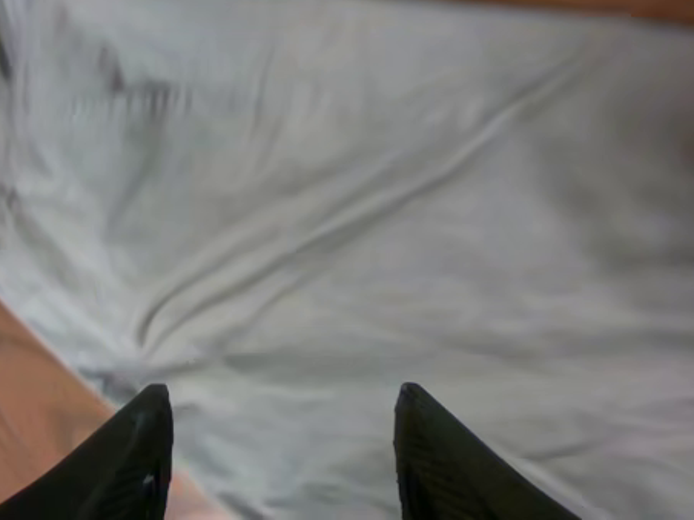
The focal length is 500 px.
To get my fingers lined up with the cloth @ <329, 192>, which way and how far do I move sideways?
Right: 23 mm.
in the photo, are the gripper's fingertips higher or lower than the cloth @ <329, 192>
Lower.
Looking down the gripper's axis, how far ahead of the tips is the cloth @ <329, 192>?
Around 178 mm.
